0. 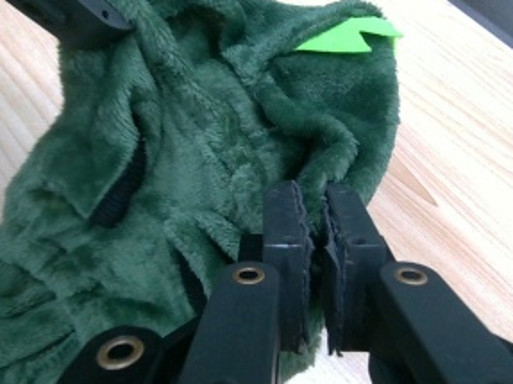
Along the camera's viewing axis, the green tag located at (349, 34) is 0.13 meters out.
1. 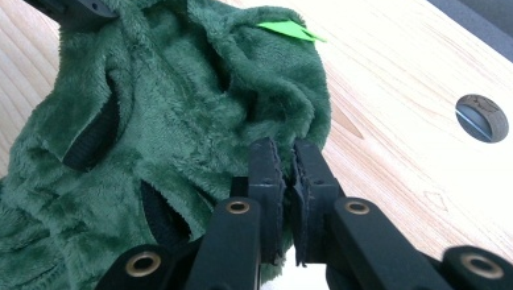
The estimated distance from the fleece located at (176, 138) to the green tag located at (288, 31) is 0.07 meters.
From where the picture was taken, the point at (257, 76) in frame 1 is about 0.12 meters away.
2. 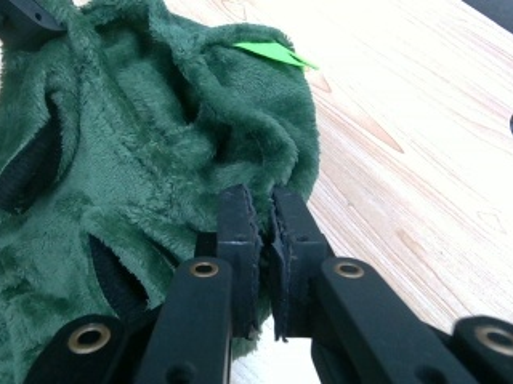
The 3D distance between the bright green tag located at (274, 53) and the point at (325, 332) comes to 0.11 meters.
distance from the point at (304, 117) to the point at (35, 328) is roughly 0.13 meters
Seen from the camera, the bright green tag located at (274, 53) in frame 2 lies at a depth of 0.14 meters.
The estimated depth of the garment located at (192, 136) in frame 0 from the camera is 0.15 meters.
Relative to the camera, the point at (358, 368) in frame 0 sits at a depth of 0.20 meters.
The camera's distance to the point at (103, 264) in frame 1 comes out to 0.14 meters.
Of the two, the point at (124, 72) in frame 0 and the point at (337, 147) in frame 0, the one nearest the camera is the point at (337, 147) in frame 0.
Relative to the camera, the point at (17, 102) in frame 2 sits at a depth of 0.12 meters.
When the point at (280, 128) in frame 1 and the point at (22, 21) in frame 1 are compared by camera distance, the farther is the point at (22, 21) in frame 1.
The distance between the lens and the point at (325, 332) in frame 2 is 0.07 meters.
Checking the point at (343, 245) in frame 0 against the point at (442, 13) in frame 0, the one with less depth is the point at (343, 245) in frame 0.
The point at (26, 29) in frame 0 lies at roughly 0.28 meters from the camera.
